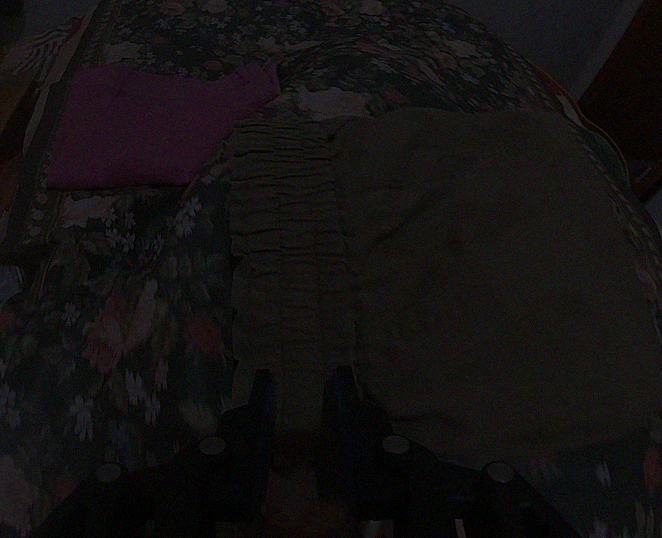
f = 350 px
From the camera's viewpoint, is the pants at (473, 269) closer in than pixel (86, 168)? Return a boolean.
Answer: true
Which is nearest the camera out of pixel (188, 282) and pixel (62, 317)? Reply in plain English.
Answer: Pixel (188, 282) is nearer the lens.
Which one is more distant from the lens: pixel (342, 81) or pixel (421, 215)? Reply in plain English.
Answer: Pixel (342, 81), it's more distant.
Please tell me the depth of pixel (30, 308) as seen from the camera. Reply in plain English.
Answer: I'd say 16.6 centimetres.
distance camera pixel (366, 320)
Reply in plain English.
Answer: Looks like 13.0 centimetres.
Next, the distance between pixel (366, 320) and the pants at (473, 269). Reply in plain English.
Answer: I'd say 5.4 centimetres.
